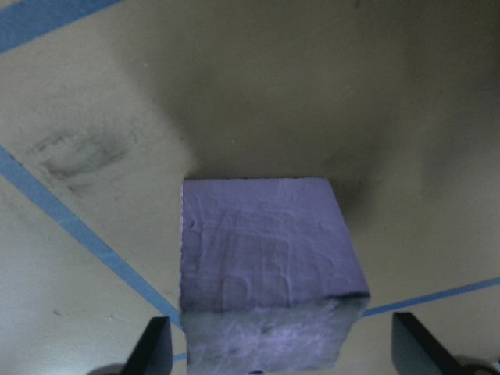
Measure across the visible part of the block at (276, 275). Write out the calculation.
Real size ≈ 6.0 cm
Edges: (181, 277), (363, 274)
Size in pixels = √((363 − 181)² + (277 − 274)²) = 182 px
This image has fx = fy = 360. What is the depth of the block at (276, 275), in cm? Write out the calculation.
Distance from the camera = focal length × real size ÷ size in pixels = 360 × 6.0 ÷ 182 = 11.9 cm
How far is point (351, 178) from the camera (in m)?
0.159
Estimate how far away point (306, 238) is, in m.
0.131
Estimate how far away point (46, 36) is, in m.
0.106
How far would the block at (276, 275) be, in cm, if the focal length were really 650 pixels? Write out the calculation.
Distance from the camera = focal length × real size ÷ size in pixels = 650 × 6.0 ÷ 182 = 21.4 cm
